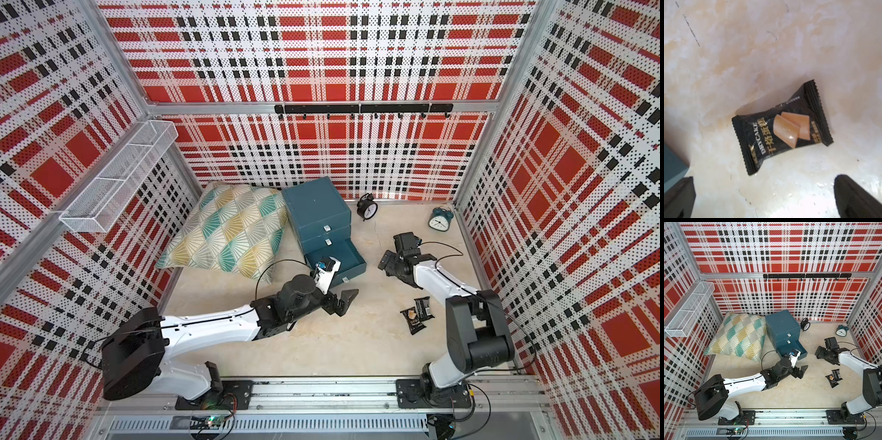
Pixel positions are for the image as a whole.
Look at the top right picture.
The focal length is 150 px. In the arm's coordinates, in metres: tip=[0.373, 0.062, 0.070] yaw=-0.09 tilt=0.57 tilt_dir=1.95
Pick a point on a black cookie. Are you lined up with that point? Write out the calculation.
Black cookie: at (780, 128)
Spot straight below the gripper: (779, 159)
Error right in the picture: about 0.005 m
Error up in the picture: about 0.032 m
Picture right, in the arm's axes = (cos(yaw), sin(yaw)) = (cos(-0.09), sin(-0.09)) = (0.996, -0.090)
Picture up, in the arm's axes = (-sin(yaw), cos(yaw)) = (0.090, 0.996)
Move = error right * picture right + error up * picture up = 0.005 * (0.996, -0.090) + 0.032 * (0.090, 0.996) = (0.008, 0.031) m
New position = tip + move = (0.373, 0.062) + (0.008, 0.031) = (0.381, 0.093) m
Distance to move = sqrt(0.008^2 + 0.031^2) = 0.032 m
Lined up (within 0.02 m)? 0.032 >= 0.02, so no
